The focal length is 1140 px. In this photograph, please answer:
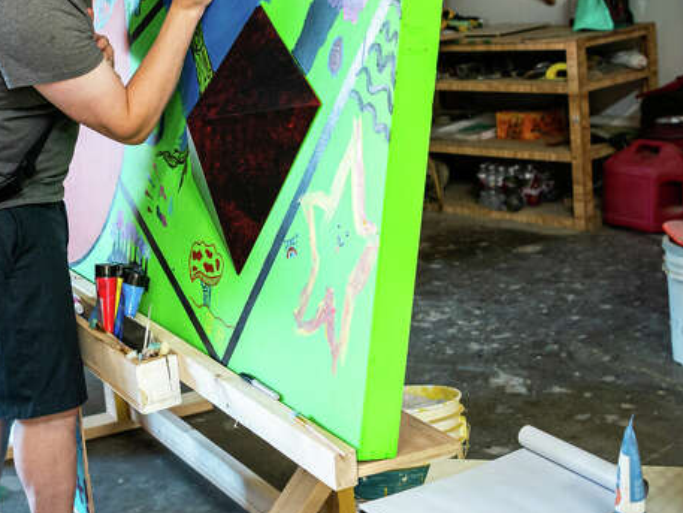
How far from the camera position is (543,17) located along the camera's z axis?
6.94 m

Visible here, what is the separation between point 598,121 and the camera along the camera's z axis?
21.0 ft

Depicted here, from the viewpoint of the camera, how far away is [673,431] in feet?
11.7

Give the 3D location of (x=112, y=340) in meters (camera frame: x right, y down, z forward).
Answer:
(-0.49, 0.18, 2.44)

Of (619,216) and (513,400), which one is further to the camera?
(619,216)

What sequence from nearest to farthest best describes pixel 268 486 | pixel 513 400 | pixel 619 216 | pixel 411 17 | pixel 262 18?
pixel 411 17, pixel 262 18, pixel 268 486, pixel 513 400, pixel 619 216

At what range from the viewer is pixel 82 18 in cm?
202

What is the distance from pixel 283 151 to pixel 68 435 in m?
0.84

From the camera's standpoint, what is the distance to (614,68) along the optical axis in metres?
6.34

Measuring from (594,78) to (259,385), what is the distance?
169 inches

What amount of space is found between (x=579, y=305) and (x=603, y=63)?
2.22 m

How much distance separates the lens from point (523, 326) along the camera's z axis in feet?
14.7

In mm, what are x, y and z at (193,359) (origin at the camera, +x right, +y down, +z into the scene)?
(-291, 203, 2237)

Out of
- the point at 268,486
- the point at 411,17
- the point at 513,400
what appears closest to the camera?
the point at 411,17

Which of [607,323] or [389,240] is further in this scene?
[607,323]

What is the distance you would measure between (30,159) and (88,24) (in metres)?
0.33

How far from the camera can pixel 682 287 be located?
3.98 meters

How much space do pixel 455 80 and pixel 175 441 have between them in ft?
11.7

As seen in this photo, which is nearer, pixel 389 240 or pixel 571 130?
pixel 389 240

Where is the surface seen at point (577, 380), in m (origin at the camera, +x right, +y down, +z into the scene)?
(0.75, 0.40, 3.96)

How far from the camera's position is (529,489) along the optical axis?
1.86 metres

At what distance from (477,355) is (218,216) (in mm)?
2152

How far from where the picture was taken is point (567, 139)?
6104 millimetres
